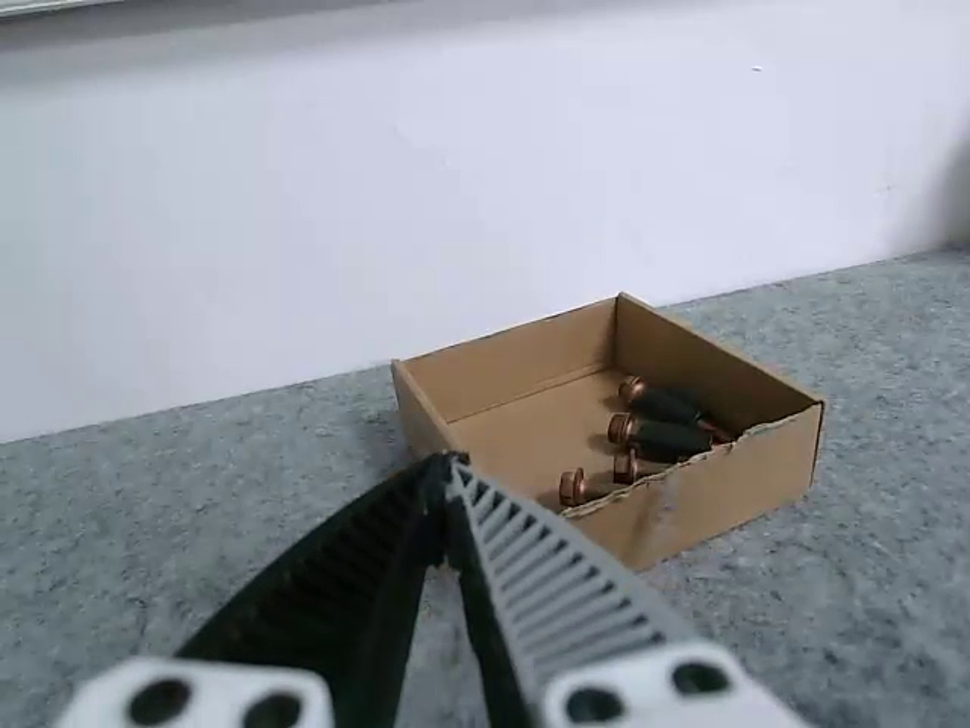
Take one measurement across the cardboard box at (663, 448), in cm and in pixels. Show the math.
True size ≈ 17.8 cm
Edges: (462, 342), (774, 508)
Size in the image = √((774 - 462)² + (508 - 342)²) = 353 px
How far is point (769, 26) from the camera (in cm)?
44.6
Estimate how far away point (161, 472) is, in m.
0.395
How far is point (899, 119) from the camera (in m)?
0.496
